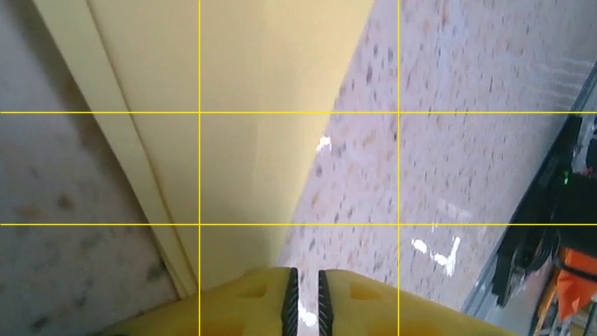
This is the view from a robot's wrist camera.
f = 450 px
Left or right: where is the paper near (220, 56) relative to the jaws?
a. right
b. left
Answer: b
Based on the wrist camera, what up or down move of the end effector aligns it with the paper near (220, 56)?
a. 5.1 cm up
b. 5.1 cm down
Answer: a
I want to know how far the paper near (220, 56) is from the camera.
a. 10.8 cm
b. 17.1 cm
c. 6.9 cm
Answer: c
